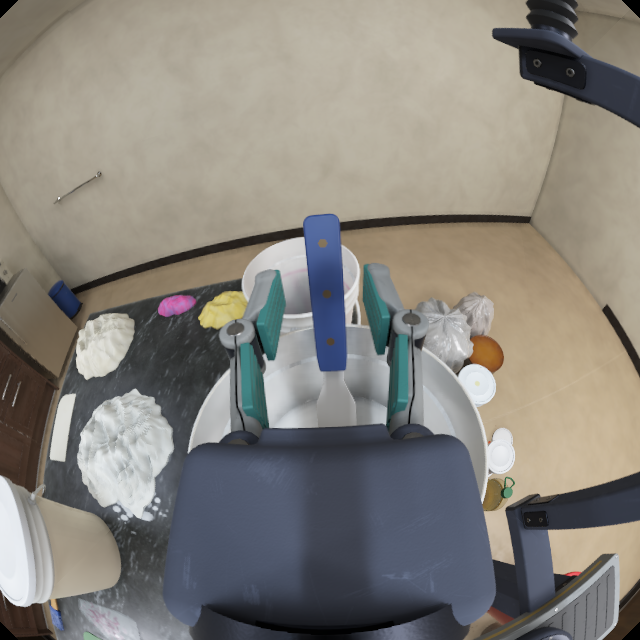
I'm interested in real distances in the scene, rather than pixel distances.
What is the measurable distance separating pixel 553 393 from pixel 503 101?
2.210 m

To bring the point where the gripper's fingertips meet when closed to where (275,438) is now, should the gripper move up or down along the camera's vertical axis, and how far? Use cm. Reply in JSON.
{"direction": "down", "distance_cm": 4.0}

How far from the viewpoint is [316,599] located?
28 millimetres

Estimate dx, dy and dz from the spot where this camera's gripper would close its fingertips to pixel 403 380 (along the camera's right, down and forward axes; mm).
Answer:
(25, 30, -55)

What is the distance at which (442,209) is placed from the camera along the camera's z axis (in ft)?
6.906

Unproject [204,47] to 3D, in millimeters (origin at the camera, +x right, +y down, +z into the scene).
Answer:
(-716, -1689, 896)

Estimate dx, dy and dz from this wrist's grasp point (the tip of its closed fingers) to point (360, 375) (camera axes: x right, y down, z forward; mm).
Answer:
(39, 66, 122)

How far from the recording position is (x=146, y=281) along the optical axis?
2080 mm

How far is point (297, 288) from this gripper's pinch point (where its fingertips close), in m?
0.321

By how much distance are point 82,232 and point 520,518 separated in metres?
3.065

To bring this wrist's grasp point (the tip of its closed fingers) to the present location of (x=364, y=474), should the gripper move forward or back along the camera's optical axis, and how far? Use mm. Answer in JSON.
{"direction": "back", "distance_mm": 89}

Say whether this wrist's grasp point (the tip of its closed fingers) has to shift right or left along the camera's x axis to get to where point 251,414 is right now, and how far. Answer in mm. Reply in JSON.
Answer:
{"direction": "left", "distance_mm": 24}

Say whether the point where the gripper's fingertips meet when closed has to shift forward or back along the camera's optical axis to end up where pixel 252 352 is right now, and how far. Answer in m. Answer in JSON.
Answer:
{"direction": "back", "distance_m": 0.038}

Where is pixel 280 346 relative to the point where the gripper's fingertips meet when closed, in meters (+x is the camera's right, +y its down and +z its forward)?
(-0.034, 0.032, 0.078)

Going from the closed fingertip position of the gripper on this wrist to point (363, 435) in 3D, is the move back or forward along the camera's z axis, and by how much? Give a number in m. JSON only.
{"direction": "back", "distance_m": 0.077}

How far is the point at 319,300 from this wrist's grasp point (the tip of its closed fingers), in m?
0.048

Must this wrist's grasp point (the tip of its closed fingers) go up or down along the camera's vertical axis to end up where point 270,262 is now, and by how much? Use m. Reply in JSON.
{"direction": "up", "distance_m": 0.077}

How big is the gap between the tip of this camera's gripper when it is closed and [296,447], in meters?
0.090

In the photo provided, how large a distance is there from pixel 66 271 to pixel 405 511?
3.425 meters

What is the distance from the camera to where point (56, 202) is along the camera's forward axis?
4.281ft
